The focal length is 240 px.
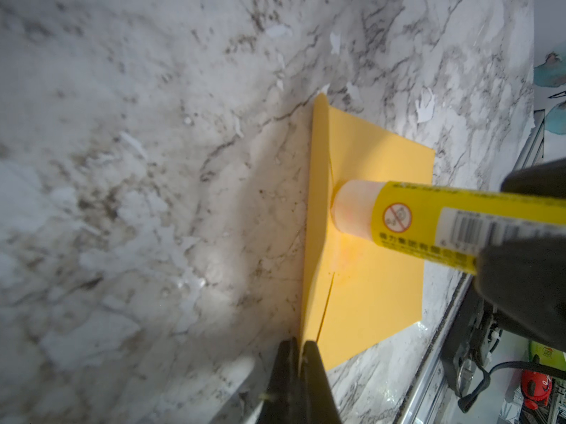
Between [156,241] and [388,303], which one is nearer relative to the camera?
[156,241]

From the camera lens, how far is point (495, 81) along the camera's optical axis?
0.214 meters

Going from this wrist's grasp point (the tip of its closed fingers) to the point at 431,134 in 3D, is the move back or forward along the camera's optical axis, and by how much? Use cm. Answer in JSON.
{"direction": "forward", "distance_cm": 5.8}

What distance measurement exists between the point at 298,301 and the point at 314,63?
0.286ft

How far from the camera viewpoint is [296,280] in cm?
9.4

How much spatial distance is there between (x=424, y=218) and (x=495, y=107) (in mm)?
246

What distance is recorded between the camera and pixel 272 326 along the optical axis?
91mm

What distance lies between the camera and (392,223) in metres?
0.075

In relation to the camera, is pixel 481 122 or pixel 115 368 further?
pixel 481 122

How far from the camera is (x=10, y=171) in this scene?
1.96 inches

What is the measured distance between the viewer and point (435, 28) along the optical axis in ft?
0.469

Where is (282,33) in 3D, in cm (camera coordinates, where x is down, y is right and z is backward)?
(-5.7, 0.0, -8.2)

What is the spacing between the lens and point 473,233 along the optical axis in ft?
0.198

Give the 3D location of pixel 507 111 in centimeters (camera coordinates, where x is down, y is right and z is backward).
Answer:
(-10.1, 24.0, -24.6)

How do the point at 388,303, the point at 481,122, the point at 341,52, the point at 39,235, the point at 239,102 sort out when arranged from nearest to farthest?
1. the point at 39,235
2. the point at 239,102
3. the point at 341,52
4. the point at 388,303
5. the point at 481,122

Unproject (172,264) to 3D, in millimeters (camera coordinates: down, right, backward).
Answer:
(14, -31, -68)

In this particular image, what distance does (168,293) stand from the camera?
69 millimetres

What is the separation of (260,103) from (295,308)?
0.073 metres

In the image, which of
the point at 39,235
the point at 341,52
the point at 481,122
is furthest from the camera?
the point at 481,122

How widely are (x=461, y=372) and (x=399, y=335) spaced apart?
0.405 feet

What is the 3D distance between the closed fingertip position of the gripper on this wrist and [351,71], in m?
0.113

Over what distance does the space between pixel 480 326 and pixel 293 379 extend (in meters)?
0.246

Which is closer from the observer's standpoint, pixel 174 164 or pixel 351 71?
pixel 174 164

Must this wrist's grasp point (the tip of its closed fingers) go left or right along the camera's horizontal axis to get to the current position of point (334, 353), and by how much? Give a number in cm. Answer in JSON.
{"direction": "right", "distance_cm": 1.9}

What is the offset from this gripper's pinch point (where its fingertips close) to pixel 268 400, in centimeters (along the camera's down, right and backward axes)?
(-0.5, -0.8, 3.1)

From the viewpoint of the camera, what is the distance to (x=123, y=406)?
0.065m

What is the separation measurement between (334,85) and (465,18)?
15.1cm
